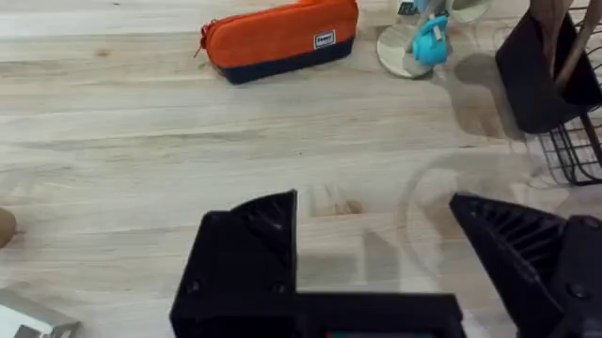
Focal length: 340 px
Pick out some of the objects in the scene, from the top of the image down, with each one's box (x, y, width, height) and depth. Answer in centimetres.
1. orange pencil case: [200, 0, 158, 84]; 49.6 cm
2. black wire rack: [540, 7, 62, 179]; 52.9 cm
3. black utensil holder: [496, 12, 106, 121]; 46.0 cm
4. blue mini mug: [412, 16, 36, 50]; 49.0 cm
5. brown round object: [376, 23, 57, 56]; 57.2 cm

